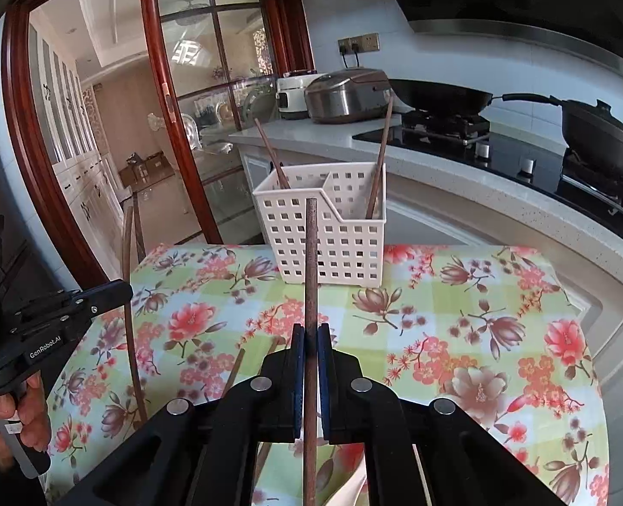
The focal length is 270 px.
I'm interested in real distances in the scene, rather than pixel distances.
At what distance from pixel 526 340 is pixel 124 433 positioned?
1.638ft

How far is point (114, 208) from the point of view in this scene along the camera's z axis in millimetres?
2507

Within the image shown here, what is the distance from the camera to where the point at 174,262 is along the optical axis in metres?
0.475

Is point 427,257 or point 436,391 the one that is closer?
point 436,391

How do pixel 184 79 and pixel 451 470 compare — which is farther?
pixel 184 79

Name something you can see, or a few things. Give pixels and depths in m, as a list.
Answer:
- white basket (330, 234): 0.305 m

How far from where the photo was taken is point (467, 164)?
43.6cm

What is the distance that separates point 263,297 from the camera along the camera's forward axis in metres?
0.364

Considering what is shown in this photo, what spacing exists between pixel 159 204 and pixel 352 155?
3.298 m

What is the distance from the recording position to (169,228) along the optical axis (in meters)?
2.372

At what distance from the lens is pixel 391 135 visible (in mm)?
639

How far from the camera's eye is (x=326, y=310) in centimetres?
32.8

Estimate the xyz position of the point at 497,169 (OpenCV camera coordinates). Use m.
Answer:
(0.350, -0.163, 0.393)

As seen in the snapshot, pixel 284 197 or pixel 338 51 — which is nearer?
pixel 284 197

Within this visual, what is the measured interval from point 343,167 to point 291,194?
8.9cm

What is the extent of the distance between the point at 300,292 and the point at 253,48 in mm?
1493

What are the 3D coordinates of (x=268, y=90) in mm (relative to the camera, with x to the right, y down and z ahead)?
(-249, -962, 1341)

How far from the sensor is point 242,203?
1553 millimetres
